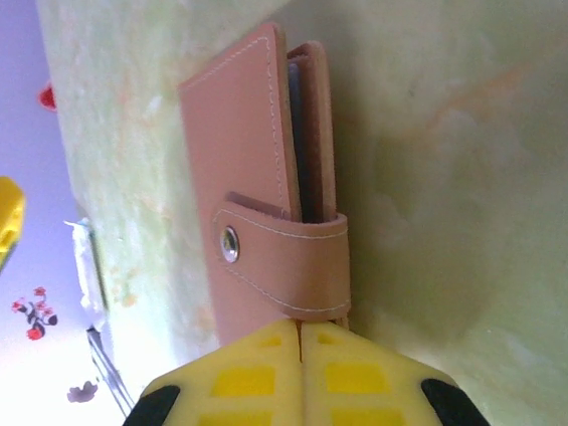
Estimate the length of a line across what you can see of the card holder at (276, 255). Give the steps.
True size: about 6.7 cm
Edge pixels: (246, 36), (286, 315)
Size in the image = sqrt((286 - 246)^2 + (315 - 36)^2) = 282 px
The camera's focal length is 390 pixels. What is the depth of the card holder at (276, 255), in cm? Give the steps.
Distance = focal length * true size / size in the image = 390 * 6.7 / 282 = 9.3 cm
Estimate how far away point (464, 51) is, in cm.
7.5
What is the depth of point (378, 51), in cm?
9.0
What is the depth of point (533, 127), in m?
0.068
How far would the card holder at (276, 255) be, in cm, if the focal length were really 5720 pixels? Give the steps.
Distance = focal length * true size / size in the image = 5720 * 6.7 / 282 = 135.9 cm
